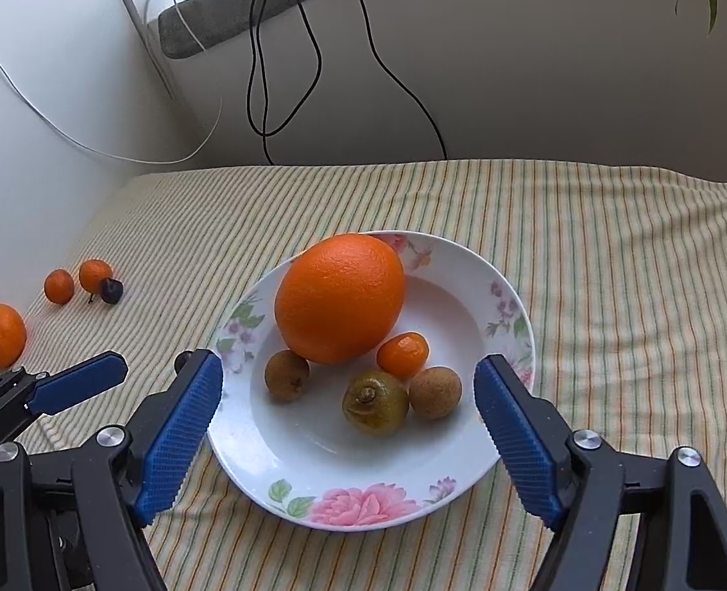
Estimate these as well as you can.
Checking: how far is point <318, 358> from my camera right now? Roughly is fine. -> Depth: 21 centimeters.
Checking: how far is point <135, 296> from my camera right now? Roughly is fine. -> Depth: 33 centimeters.
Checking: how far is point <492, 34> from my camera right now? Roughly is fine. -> Depth: 33 centimeters.
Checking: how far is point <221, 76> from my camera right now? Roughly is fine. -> Depth: 46 centimeters.
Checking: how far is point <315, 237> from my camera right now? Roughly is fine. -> Depth: 31 centimeters.
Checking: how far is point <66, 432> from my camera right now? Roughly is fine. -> Depth: 24 centimeters.
